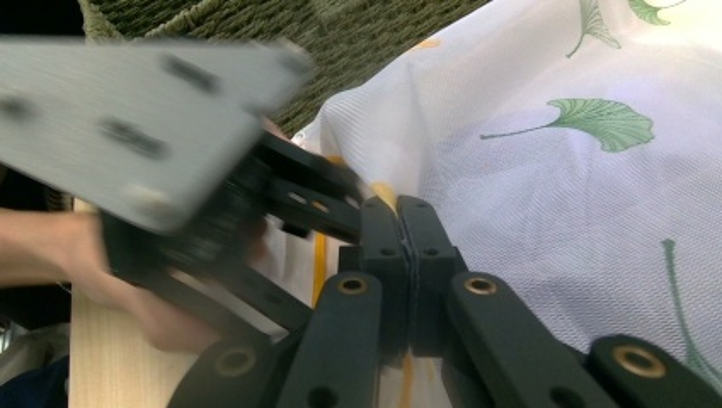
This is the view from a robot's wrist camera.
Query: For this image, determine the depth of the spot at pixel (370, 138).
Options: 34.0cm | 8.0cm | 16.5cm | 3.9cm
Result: 16.5cm
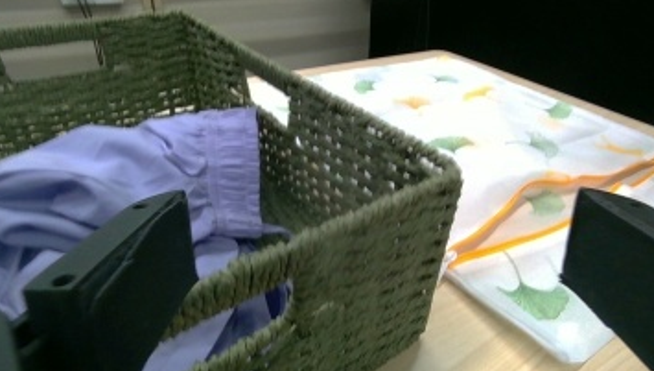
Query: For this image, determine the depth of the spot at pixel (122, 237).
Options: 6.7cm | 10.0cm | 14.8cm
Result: 6.7cm
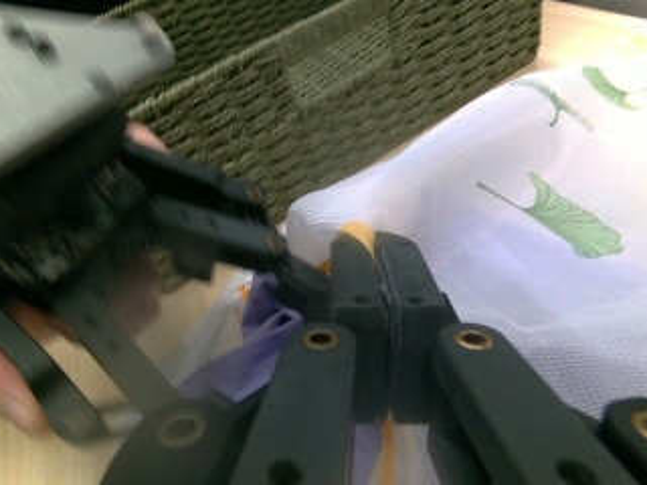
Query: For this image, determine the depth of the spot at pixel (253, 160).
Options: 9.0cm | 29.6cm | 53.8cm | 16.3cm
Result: 29.6cm
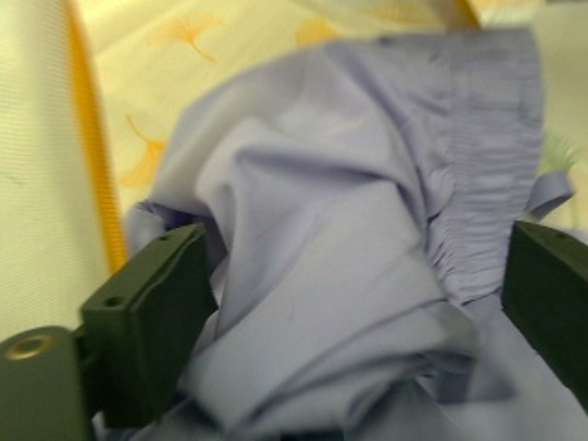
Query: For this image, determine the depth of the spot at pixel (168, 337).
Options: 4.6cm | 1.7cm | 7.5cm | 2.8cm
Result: 7.5cm
